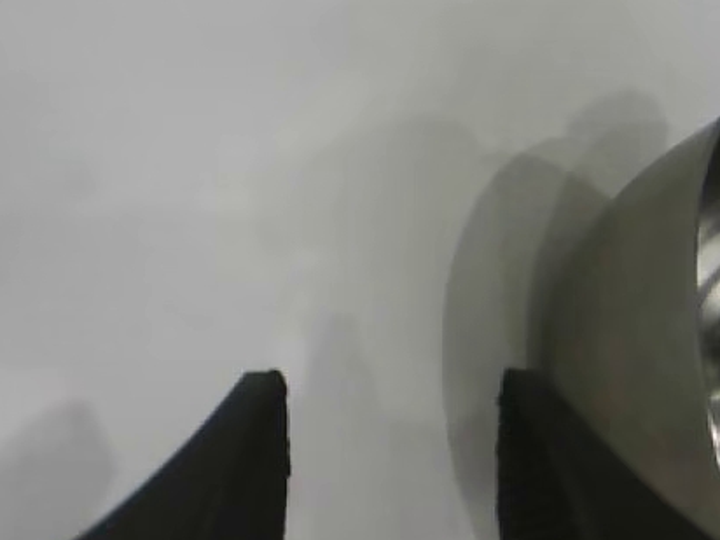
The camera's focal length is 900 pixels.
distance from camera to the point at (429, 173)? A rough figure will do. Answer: 32 cm
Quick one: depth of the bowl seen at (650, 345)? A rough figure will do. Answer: 24 cm
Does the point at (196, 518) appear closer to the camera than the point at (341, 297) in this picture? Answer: yes
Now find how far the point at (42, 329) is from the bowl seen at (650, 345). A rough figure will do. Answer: 16 cm
